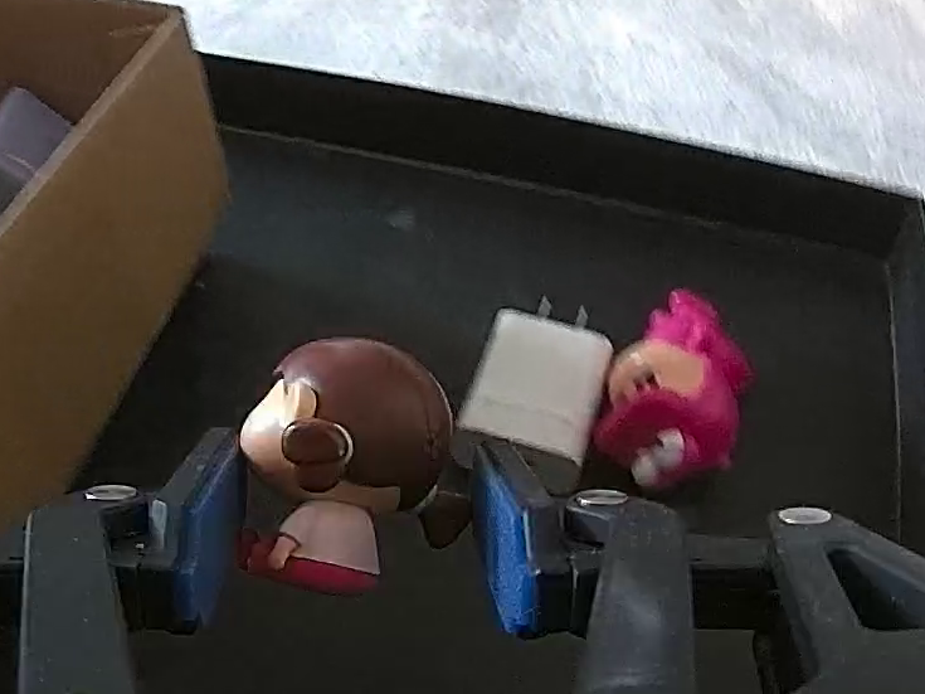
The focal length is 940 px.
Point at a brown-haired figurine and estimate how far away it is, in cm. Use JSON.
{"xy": [351, 430], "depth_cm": 12.5}
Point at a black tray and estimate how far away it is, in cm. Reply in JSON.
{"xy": [394, 213], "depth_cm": 34.0}
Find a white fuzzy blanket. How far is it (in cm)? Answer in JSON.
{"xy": [855, 37], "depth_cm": 44.5}
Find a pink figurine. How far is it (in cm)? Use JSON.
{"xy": [673, 389], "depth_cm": 24.1}
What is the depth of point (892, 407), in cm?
26.8
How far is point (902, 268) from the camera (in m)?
0.294
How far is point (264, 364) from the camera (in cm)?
29.1
